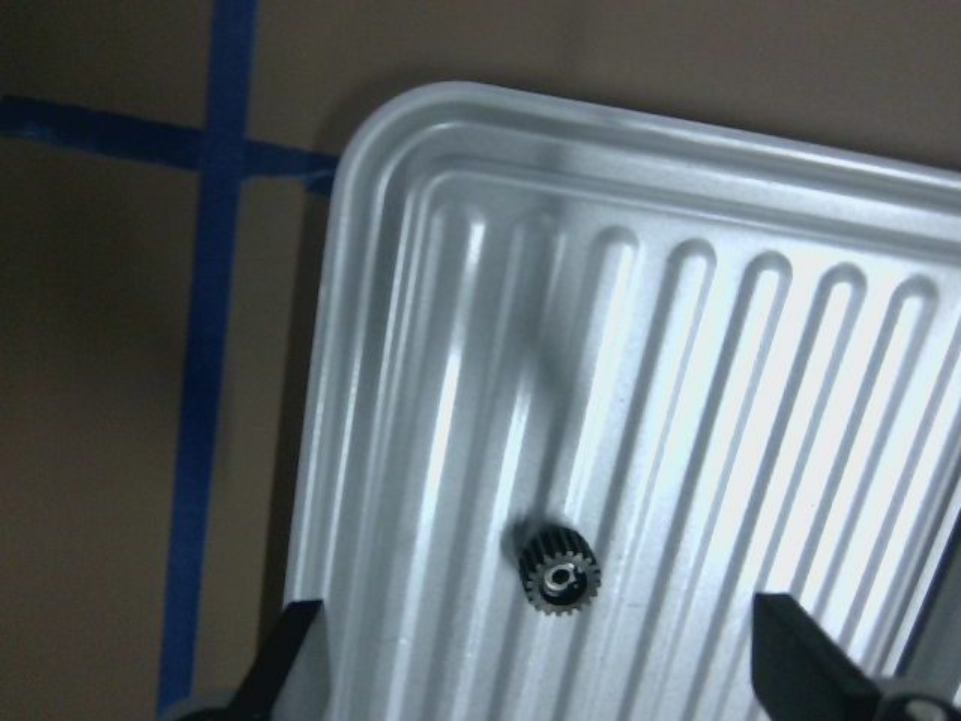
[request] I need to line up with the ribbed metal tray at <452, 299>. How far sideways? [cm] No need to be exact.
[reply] For the ribbed metal tray at <452, 299>: 2 cm left.
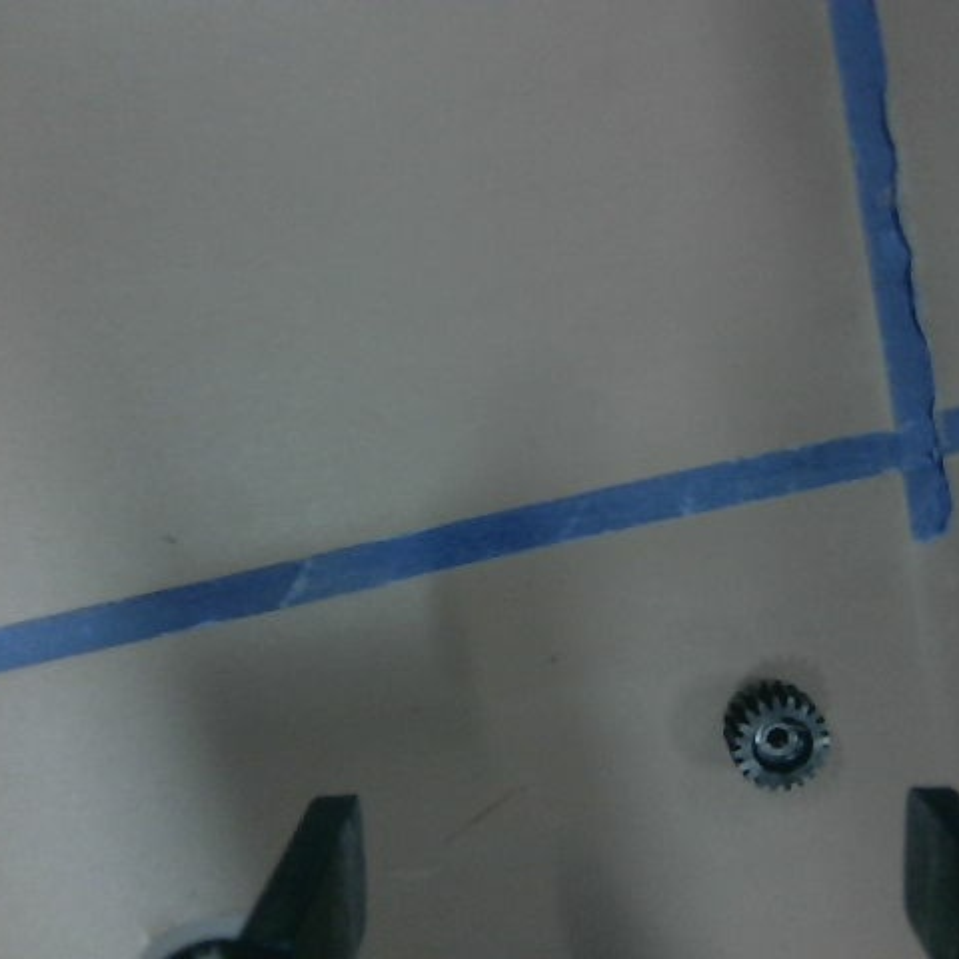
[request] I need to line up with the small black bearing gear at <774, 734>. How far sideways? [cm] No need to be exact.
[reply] For the small black bearing gear at <774, 734>: 4 cm right.
